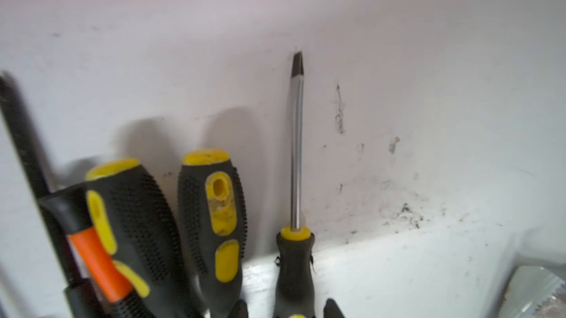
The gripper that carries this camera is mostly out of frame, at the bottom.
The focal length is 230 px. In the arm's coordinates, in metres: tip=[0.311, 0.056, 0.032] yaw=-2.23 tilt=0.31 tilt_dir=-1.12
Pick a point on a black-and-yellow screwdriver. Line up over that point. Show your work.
Black-and-yellow screwdriver: pixel (294, 279)
Going straight down, the gripper lands at: (283, 311)
Gap right in the picture ~ 0.004 m
Gap up in the picture ~ 0.013 m
Picture right, in the arm's axes = (cos(yaw), sin(yaw)) = (cos(-2.23), sin(-2.23)) = (-0.612, -0.790)
Picture up, in the arm's axes = (-sin(yaw), cos(yaw)) = (0.790, -0.612)
Move = gap right * picture right + gap up * picture up = 0.004 * (-0.612, -0.790) + 0.013 * (0.790, -0.612) = (0.008, -0.011) m
Goal = tip + move = (0.311, 0.056) + (0.008, -0.011) = (0.319, 0.045) m
Distance to move = sqrt(0.008**2 + (-0.011)**2) = 0.014 m
Lined up already (within 0.02 m)? 0.014 < 0.02, so yes
